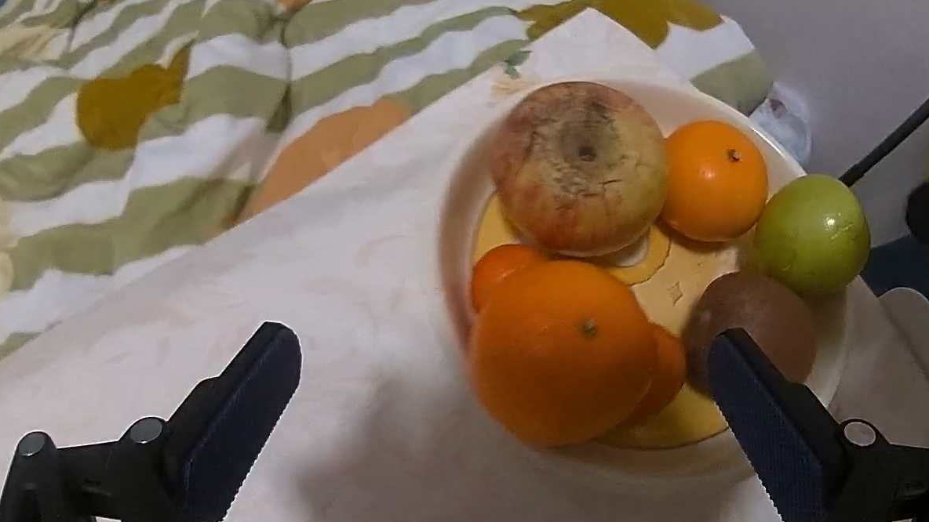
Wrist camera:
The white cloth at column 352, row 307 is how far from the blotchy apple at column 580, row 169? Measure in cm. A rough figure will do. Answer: 11 centimetres
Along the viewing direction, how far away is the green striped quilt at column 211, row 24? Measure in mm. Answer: 476 millimetres
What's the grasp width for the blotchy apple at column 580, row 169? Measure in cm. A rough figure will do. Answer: 7 centimetres
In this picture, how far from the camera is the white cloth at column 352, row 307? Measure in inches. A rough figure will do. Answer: 8 inches
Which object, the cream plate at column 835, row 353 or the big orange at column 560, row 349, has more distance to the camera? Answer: the cream plate
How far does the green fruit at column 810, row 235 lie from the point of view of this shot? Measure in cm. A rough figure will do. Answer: 17 centimetres
